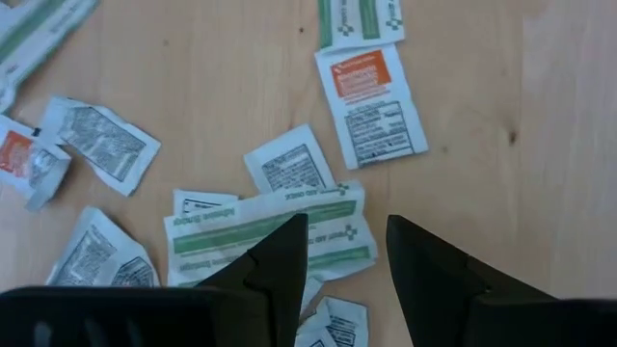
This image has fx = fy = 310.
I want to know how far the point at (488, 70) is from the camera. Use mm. 119 millimetres
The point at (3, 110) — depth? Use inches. 6.4 inches
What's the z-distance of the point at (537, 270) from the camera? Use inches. 4.4 inches
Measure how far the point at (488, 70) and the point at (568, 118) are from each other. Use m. 0.033 metres
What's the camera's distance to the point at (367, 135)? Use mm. 126 millimetres
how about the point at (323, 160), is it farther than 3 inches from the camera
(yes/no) yes
